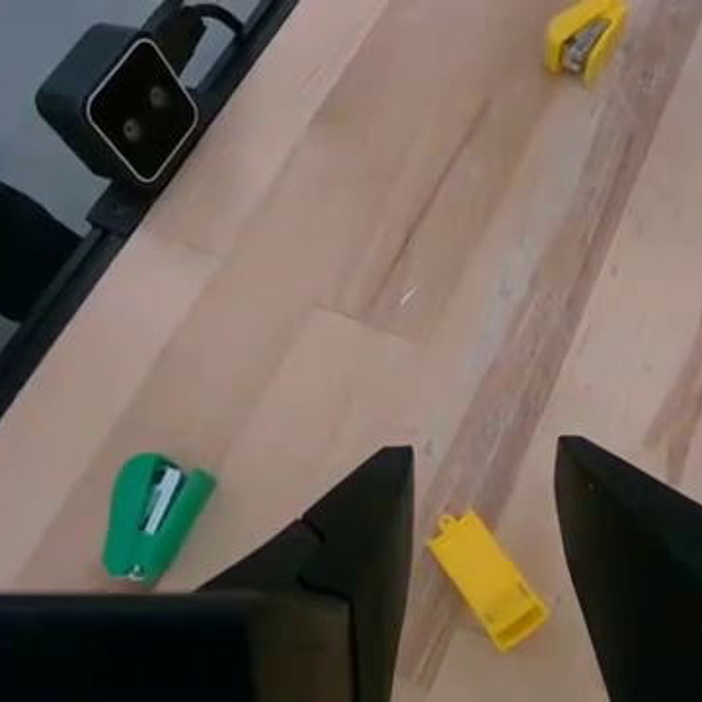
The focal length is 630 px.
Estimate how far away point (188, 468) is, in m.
0.218
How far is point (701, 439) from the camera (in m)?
0.202
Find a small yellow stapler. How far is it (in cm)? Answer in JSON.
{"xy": [585, 36], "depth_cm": 26.2}
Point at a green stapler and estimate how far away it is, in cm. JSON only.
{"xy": [156, 515], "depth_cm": 19.9}
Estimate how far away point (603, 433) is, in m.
0.206
